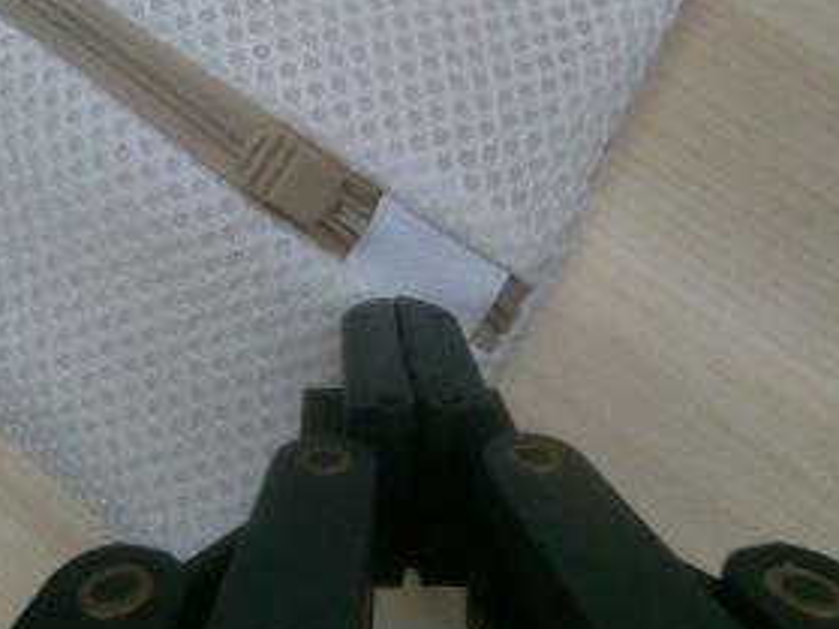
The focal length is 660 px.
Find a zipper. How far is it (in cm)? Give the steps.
Position in the image: (242, 142)
Edge pixels: (125, 105), (166, 45)
Apparent size = sqrt((166 - 125)**2 + (105 - 45)**2) = 73 px
Physical size ~ 1.5 cm
Depth = focal length * physical size / apparent size = 660 * 1.5 / 73 = 13.6 cm
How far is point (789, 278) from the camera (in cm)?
11.4
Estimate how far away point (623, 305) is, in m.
0.117
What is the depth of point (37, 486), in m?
0.124
